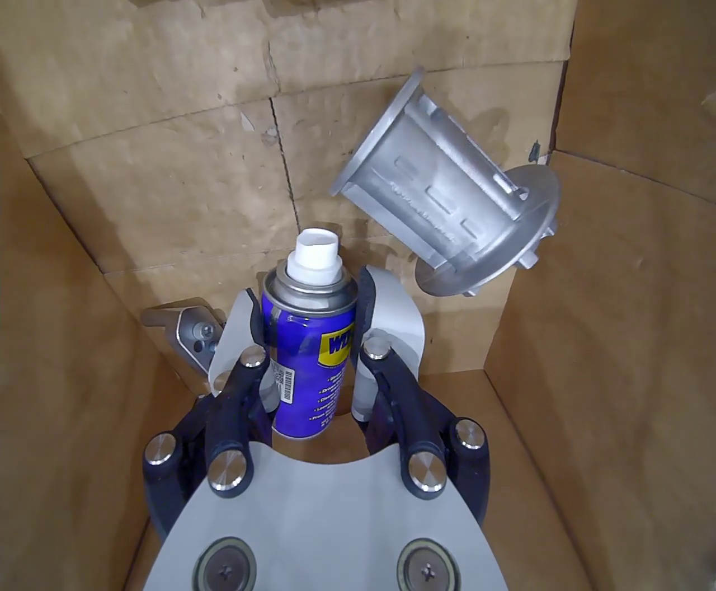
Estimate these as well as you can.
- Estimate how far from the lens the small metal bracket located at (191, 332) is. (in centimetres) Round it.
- 14cm
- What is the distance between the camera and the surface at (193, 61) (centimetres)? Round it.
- 9cm
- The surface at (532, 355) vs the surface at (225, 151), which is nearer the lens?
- The surface at (225, 151)
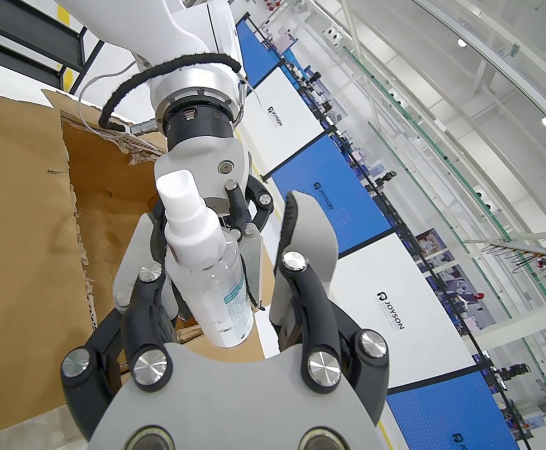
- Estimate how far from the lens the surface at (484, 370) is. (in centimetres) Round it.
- 232cm
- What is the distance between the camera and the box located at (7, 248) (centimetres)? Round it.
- 17cm
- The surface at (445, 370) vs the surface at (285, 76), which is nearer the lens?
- The surface at (445, 370)
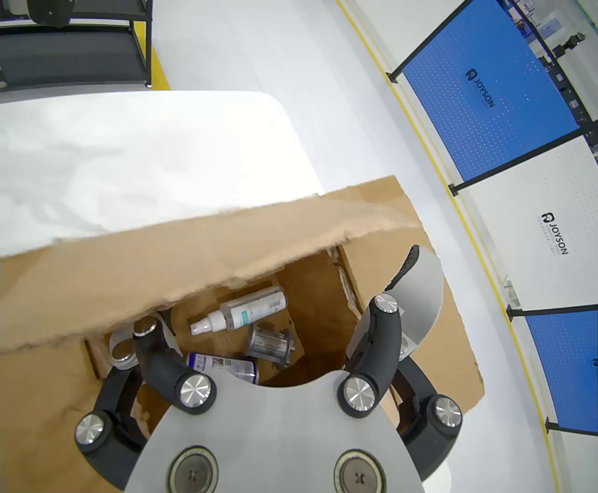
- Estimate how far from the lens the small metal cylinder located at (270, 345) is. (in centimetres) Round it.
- 32cm
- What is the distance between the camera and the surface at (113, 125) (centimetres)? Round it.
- 33cm
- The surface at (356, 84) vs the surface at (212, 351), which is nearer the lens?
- The surface at (212, 351)
